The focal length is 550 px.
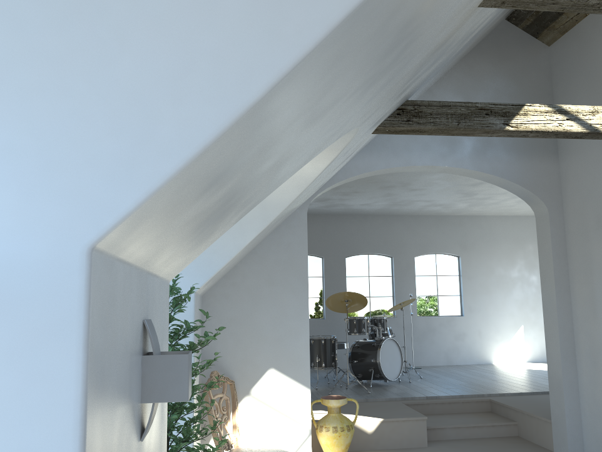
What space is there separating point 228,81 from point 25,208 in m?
0.41

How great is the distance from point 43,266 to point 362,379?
7948 mm

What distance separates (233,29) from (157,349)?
38.6 inches

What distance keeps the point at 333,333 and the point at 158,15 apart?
990 centimetres

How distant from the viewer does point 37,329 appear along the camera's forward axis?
3.05 feet

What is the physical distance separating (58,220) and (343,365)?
9.93 m

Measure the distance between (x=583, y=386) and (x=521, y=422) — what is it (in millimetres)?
1109

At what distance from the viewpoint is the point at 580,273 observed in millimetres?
5584

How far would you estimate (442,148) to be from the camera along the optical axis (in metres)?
5.78

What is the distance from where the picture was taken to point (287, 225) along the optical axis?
546 cm

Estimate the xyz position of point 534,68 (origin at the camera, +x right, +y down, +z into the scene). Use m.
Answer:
(2.56, -1.72, 6.06)

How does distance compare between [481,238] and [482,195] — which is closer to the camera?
[482,195]

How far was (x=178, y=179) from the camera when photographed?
1.02m

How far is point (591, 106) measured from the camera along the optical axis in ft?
15.3

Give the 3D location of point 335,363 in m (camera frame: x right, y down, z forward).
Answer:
(0.52, 2.04, 8.23)

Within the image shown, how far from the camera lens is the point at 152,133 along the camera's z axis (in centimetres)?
98

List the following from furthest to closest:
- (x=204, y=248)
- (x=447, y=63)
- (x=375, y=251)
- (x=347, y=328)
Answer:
(x=375, y=251)
(x=347, y=328)
(x=447, y=63)
(x=204, y=248)

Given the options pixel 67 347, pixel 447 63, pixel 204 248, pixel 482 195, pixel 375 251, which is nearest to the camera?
pixel 67 347

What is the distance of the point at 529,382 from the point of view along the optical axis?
8.29 metres

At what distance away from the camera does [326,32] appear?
994mm

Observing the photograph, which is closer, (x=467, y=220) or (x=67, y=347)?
(x=67, y=347)

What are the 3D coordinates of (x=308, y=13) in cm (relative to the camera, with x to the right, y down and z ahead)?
(1, -38, 98)

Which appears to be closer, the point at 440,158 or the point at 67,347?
the point at 67,347
